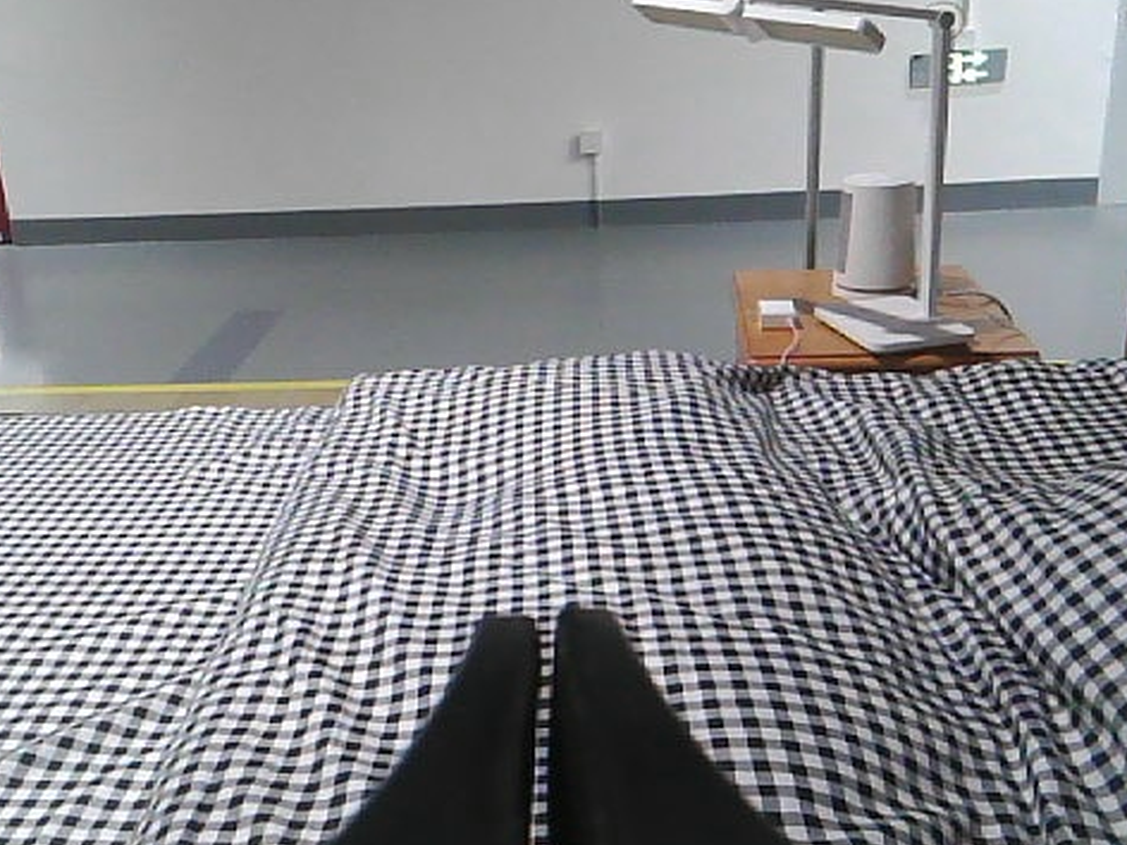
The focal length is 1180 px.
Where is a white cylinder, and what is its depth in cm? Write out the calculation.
Location: (877, 232)
Edge pixels: (875, 292), (880, 175)
Apparent size = sqrt((880 - 875)^2 + (292 - 175)^2) = 117 px
Physical size ≈ 18.5 cm
Depth = focal length * physical size / apparent size = 1180 * 18.5 / 117 = 186.6 cm
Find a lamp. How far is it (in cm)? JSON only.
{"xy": [770, 17], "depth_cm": 140.6}
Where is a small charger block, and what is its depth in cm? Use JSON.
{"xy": [779, 309], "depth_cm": 180.6}
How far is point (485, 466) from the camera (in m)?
1.204
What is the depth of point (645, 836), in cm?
7.7
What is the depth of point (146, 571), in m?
1.153
